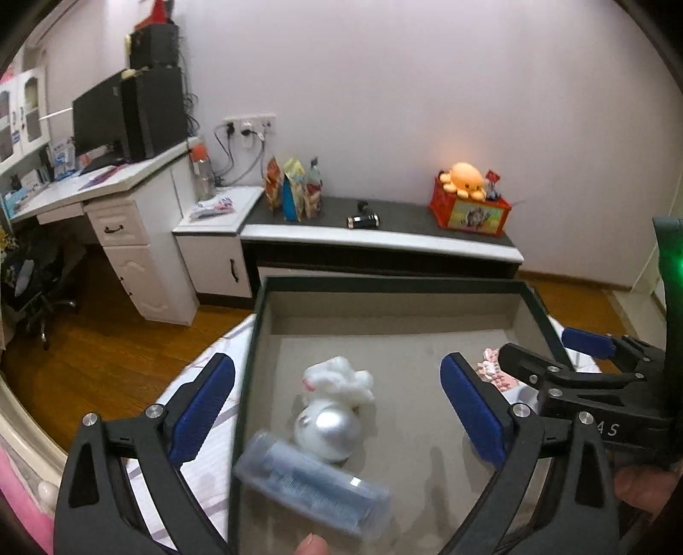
For this image, determine the depth of pixel <358, 319>. Report lengths in millimetres. Answer in a sentence.
The distance from the camera to pixel <358, 319> is 256 mm.

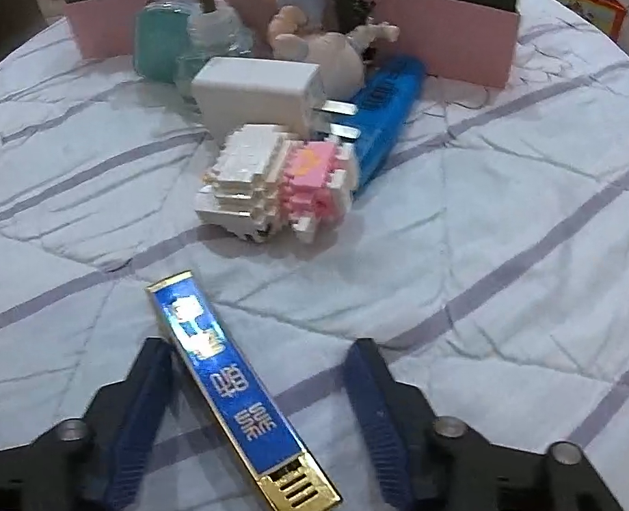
For this image, determine the depth of pixel <569, 178>. Report lengths in millimetres. Answer in a sentence.
The distance from the camera to pixel <569, 178> is 165 mm.

